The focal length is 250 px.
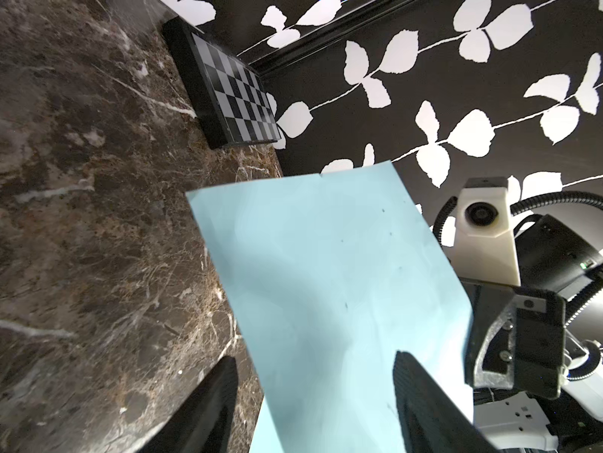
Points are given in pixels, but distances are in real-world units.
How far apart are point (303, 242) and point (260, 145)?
457 millimetres

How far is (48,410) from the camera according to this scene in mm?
130

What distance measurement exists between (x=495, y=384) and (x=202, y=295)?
0.236 m

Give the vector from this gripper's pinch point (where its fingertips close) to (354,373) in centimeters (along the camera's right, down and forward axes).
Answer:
(1.7, 0.7, 0.6)

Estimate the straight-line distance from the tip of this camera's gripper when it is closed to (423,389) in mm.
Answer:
39

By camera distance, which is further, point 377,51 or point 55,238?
point 377,51

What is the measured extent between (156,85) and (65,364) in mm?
245

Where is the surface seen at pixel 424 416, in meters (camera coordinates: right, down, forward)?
(0.035, 0.050, 0.072)

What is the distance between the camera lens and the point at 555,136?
573 mm

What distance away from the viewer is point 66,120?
0.574 ft

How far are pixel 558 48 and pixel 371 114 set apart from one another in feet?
1.392

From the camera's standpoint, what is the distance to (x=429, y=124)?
0.618m

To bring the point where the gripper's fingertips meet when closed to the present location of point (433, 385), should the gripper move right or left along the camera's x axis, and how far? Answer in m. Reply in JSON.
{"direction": "right", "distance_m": 0.035}

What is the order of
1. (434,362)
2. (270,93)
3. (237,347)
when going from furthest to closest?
(270,93) > (237,347) > (434,362)

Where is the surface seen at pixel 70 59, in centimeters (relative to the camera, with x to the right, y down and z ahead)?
(-16.7, -11.4, 18.8)

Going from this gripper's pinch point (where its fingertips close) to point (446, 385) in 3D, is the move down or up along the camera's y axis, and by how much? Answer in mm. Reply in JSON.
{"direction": "down", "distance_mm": 26}

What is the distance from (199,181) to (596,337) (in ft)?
3.459

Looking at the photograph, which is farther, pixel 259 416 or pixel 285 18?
pixel 285 18

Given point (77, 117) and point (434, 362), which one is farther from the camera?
point (77, 117)

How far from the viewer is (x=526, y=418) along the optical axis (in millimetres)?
375

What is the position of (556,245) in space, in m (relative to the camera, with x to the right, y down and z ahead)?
(0.221, 0.015, 0.209)

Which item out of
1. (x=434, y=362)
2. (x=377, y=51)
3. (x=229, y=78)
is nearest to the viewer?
(x=434, y=362)

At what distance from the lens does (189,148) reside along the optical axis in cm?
29.3

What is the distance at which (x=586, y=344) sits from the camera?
0.835 ft

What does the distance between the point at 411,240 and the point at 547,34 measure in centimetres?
73.7

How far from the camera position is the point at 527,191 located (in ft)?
2.008

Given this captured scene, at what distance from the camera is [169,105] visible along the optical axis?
28.1 cm
